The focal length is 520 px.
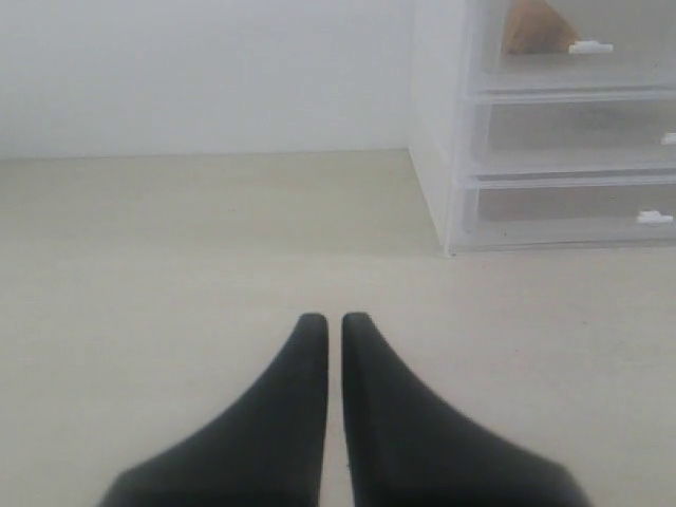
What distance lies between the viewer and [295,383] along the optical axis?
0.083 metres

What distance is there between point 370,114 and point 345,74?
0.058 m

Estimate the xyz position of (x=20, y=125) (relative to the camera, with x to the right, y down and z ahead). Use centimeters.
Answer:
(-39.1, -13.0, 65.1)

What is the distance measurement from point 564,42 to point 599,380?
0.792 ft

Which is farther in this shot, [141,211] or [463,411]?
[141,211]

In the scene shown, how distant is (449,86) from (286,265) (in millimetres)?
207

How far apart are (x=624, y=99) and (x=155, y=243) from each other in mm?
419

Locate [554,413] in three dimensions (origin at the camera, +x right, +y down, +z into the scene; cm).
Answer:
(13.5, 11.3, 32.4)

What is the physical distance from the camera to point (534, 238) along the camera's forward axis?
46.9 cm

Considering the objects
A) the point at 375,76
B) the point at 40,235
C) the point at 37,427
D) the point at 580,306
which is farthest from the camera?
the point at 375,76

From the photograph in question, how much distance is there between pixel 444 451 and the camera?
0.201 feet

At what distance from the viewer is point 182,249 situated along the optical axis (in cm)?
48.8

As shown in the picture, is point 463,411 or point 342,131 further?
point 342,131

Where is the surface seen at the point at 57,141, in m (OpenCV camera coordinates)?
(-0.351, -0.112, 0.663)

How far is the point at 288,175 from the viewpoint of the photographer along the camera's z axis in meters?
0.617

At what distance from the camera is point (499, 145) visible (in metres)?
0.432

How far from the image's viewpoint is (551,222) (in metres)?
0.465

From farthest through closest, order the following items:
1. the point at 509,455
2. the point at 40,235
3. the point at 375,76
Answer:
the point at 375,76 > the point at 40,235 > the point at 509,455

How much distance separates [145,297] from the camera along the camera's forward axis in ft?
1.411

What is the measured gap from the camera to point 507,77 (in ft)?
1.316

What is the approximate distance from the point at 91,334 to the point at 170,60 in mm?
351

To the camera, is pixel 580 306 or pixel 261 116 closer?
pixel 580 306

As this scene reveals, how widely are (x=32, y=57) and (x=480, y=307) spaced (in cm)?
56.9
